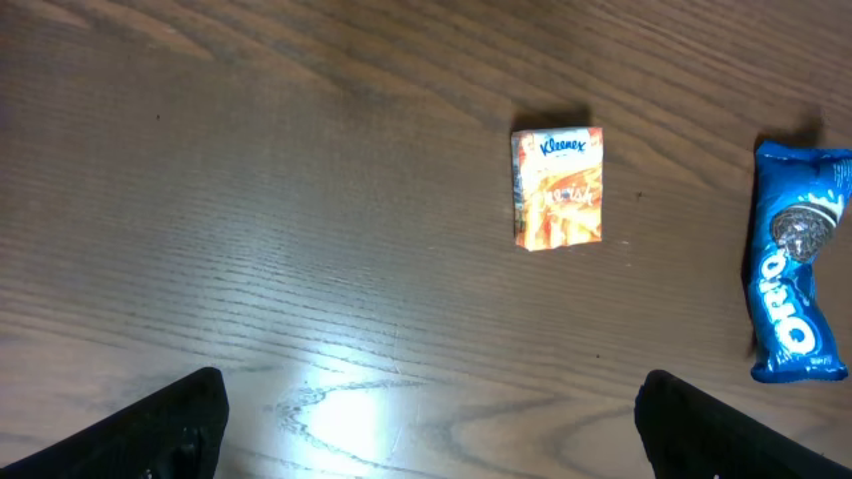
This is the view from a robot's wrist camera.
Operator: Which side of the orange packet seen at (557, 155) is the blue wrapper not on, right or left?
Robot: Left
Operator: If this photo were flipped left-to-right, on which side would the blue wrapper appear, left or right?
Robot: Left
Operator: Pulling the orange packet seen at (557, 155) toward the side edge of the photo it's farthest from: right or left?
Robot: Left
